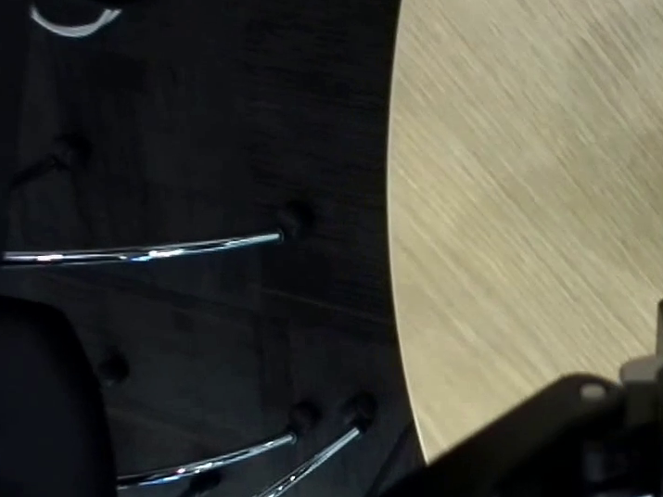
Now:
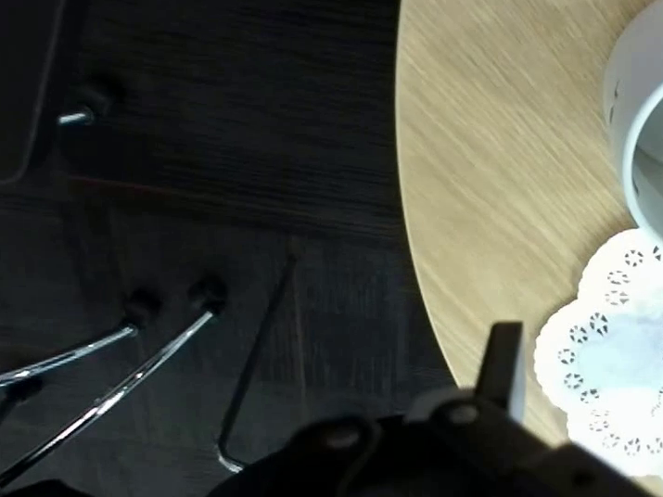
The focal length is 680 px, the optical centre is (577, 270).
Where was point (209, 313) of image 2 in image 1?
[356, 430]
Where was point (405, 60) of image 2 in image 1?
[395, 169]
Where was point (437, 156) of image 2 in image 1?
[433, 284]
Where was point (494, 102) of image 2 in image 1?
[495, 220]
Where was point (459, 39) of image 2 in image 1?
[453, 143]
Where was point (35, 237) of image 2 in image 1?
[231, 343]
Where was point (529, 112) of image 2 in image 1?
[536, 234]
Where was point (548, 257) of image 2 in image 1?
hidden
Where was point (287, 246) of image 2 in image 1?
hidden
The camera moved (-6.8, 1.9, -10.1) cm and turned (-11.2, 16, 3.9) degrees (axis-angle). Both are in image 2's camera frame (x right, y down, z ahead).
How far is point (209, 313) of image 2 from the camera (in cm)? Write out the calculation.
Match in image 1: (356, 430)
Lens distortion: small
With the camera's turn undone = (356, 430) rotated by (11.2, -16, -3.9) degrees = (138, 329)
Disparity in x = 138 - 209 = -71 px
Pixels from centre = 138 - 577 = -439 px
Depth = (focal length * move right - pixels from centre * move ahead) / disparity = (680 * (-6.8) - (-439) * (-10.1)) / (-71) = (-4624 - 4433.9) / (-71) = -9057.9 / (-71) = 127.6 cm
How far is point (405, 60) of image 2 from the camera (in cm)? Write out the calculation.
Match in image 1: (395, 169)
Lens distortion: small
With the camera's turn undone = (395, 169) rotated by (11.2, -16, -3.9) degrees = (138, 25)
Disparity in x = 138 - 405 = -267 px
Pixels from centre = 138 - 577 = -439 px
Depth = (focal length * move right - pixels from centre * move ahead) / disparity = (680 * (-6.8) - (-439) * (-10.1)) / (-267) = (-4624 - 4433.9) / (-267) = -9057.9 / (-267) = 33.9 cm
